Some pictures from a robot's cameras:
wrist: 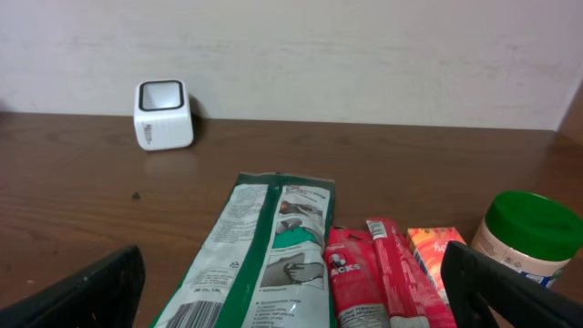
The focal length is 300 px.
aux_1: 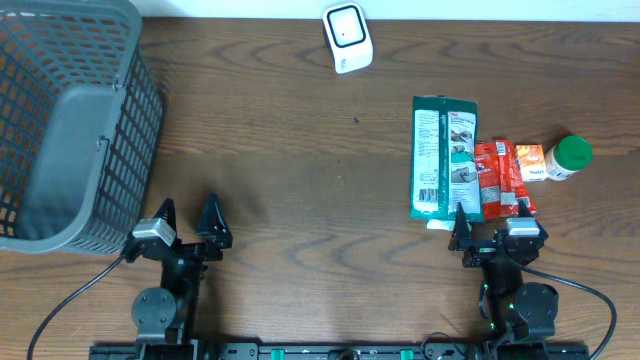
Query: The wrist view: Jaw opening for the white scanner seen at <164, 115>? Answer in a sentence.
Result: The real-world width of the white scanner seen at <164, 115> is close to 8.9 cm.
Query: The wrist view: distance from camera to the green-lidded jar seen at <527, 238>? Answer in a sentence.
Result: The green-lidded jar seen at <527, 238> sits 24.1 cm from the camera.
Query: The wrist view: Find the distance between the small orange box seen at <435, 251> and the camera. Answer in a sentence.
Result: The distance between the camera and the small orange box seen at <435, 251> comes out to 28.7 cm.
